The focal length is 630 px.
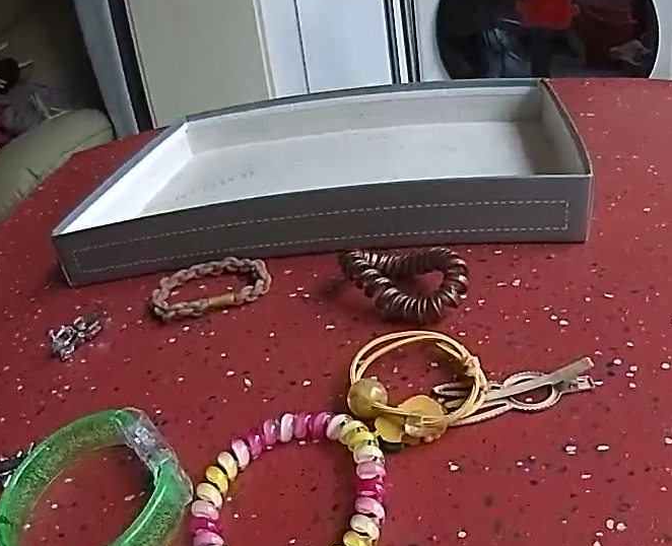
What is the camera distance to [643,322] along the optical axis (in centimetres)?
23.1

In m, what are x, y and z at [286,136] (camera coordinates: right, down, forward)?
(-0.042, -0.113, 0.503)

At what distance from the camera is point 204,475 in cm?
20.1

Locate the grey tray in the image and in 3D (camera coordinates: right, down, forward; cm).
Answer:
(324, 234), at (-0.6, -1.9, 31.2)

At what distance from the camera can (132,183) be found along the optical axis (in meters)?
0.43

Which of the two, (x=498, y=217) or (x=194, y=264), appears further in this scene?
(x=194, y=264)

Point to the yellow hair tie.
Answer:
[415,392]

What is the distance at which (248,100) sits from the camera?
1.21 meters

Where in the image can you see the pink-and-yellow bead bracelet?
[293, 508]

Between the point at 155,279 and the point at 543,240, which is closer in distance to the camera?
the point at 543,240

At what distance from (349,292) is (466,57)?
1219 millimetres

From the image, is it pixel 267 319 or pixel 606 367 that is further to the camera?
pixel 267 319

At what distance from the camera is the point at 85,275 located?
1.136 feet

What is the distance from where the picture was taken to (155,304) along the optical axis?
0.977 feet

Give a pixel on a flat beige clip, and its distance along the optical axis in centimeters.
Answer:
(547, 387), 20.7 centimeters

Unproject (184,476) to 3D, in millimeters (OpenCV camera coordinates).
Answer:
(-51, 63, 191)

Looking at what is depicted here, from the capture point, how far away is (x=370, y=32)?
1.41m

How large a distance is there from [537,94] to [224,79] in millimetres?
861

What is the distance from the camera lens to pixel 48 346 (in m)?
0.30

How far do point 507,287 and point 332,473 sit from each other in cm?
12.1
